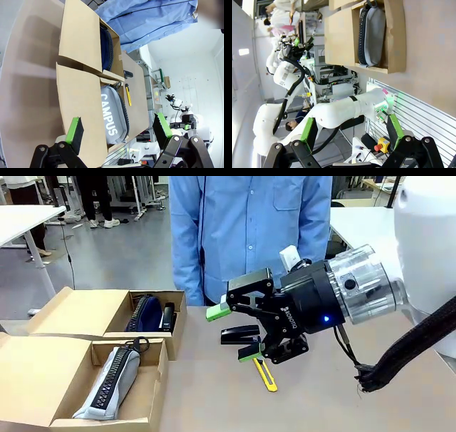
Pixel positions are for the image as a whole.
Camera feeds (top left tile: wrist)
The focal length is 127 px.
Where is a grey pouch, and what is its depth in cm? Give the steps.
Position in the image: (112, 116)
Edge pixels: (111, 86), (119, 142)
Size in pixels = √((119 − 111)² + (142 − 86)²) = 57 px
Real size ≈ 18.6 cm
Distance from the camera = focal length × real size ÷ size in pixels = 127 × 18.6 ÷ 57 = 41.4 cm
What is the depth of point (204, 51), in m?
2.548
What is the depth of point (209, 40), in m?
2.155
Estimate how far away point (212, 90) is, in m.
2.422
